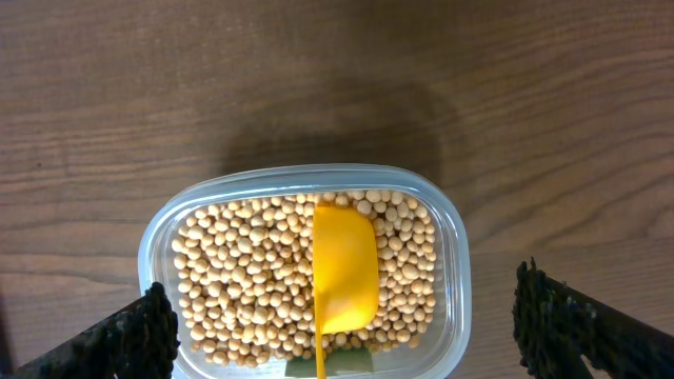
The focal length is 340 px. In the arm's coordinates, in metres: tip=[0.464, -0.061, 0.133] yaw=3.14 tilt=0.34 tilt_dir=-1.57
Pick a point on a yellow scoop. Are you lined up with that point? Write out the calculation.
Yellow scoop: at (344, 245)
Where the gripper would land: (334, 247)
Gap right in the picture ≈ 0.005 m
Gap up in the picture ≈ 0.001 m
Picture right, in the arm's axes = (cos(yaw), sin(yaw)) = (cos(3.14), sin(3.14)) = (-1.000, 0.002)
Picture up, in the arm's axes = (-sin(yaw), cos(yaw)) = (-0.002, -1.000)
Move = gap right × picture right + gap up × picture up = 0.005 × (-1.000, 0.002) + 0.001 × (-0.002, -1.000) = (-0.005, -0.001) m
Target = tip + move = (0.464, -0.061) + (-0.005, -0.001) = (0.459, -0.062) m
Distance to move = √((-0.005)² + (-0.001)²) = 0.005 m
Lined up (within 0.02 m)? 0.005 < 0.02, so yes
